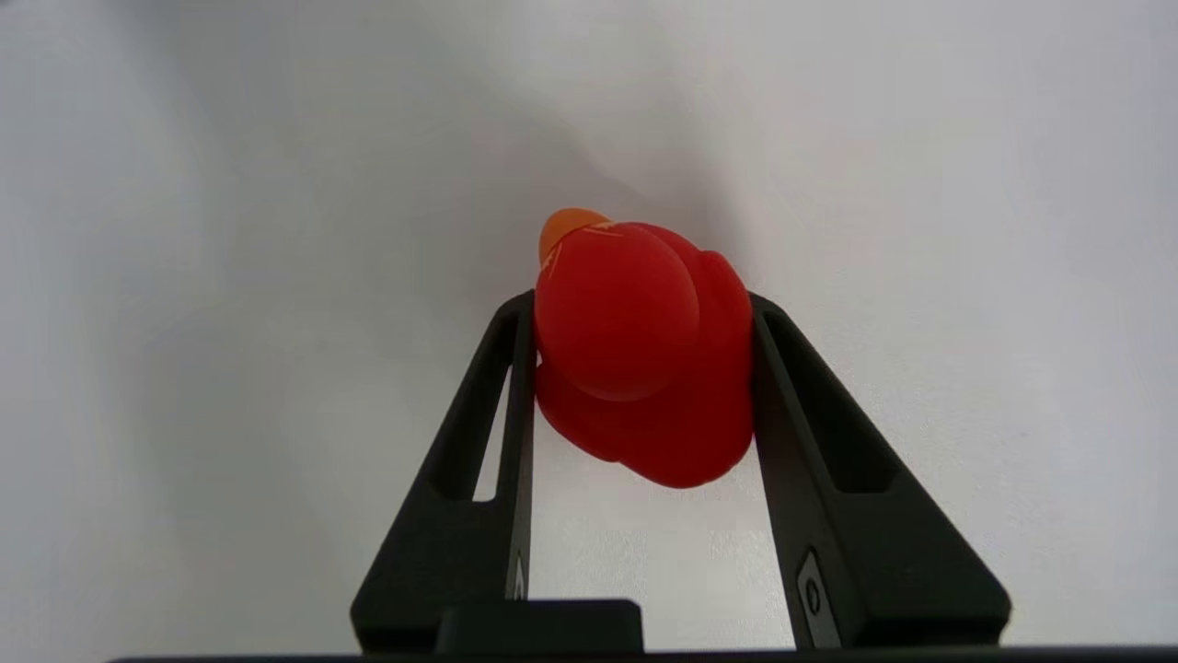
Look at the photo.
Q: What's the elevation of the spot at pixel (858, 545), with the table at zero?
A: About 3.1 in.
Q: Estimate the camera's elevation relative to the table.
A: About 5.7 in.
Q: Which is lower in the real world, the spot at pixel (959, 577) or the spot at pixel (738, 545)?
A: The spot at pixel (738, 545).
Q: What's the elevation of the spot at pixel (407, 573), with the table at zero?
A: About 3.2 in.
